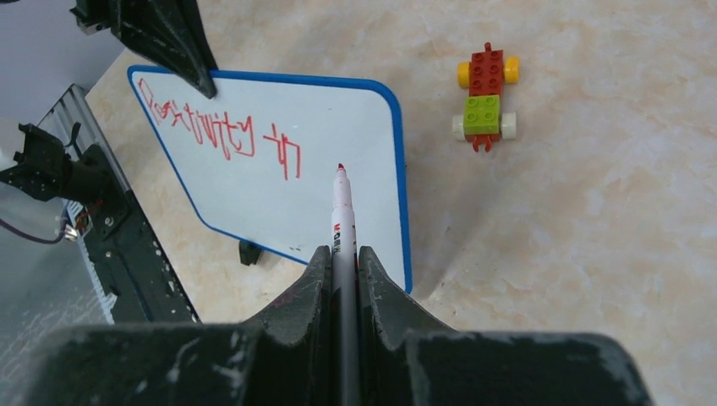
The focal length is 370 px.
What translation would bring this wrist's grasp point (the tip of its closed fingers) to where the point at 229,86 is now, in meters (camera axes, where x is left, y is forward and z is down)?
(0.101, 0.146, -0.117)

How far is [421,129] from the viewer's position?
421 millimetres

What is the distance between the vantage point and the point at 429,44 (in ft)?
1.473

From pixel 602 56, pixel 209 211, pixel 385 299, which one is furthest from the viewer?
pixel 209 211

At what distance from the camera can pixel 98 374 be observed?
0.102ft

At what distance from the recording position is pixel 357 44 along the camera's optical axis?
494 mm

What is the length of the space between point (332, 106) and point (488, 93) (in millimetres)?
194

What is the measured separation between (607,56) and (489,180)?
0.556 feet

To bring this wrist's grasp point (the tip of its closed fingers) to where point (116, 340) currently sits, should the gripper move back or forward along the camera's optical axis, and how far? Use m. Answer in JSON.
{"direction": "back", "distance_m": 0.116}

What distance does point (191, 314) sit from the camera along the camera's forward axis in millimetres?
480

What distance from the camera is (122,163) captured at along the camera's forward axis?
0.631 metres

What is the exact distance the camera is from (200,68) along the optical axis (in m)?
0.288

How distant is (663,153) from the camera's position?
1.056ft

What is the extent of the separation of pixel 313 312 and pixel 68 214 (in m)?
0.762

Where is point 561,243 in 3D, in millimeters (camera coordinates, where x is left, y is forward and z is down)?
(-186, 335, 35)

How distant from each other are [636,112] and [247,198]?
1.273 feet

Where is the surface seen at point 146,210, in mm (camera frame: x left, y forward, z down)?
(333, 571, 7)

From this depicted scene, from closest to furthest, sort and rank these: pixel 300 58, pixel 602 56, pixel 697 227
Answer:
pixel 697 227 < pixel 602 56 < pixel 300 58

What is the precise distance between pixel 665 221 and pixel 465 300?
182 mm

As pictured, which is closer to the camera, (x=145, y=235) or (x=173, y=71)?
(x=173, y=71)

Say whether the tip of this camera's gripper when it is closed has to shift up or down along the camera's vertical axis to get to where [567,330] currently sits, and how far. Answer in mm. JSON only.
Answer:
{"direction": "down", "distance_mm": 88}

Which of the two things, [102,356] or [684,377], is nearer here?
[102,356]

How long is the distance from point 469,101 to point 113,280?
56.0 centimetres

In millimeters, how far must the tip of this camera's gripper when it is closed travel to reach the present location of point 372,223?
154

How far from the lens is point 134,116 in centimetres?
65.5

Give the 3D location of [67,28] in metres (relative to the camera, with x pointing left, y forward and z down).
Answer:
(0.564, 0.699, -0.343)

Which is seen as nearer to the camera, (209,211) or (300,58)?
(209,211)
